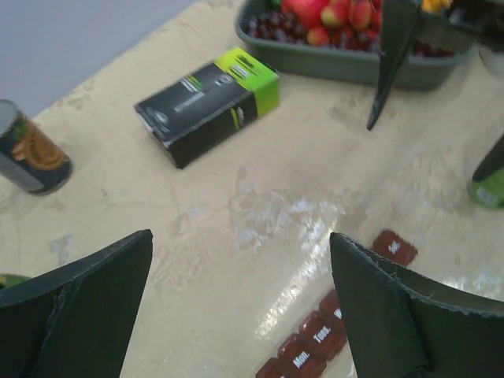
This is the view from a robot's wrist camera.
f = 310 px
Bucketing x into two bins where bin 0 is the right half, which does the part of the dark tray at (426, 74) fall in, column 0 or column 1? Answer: column 0
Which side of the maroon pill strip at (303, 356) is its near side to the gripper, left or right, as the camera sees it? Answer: left
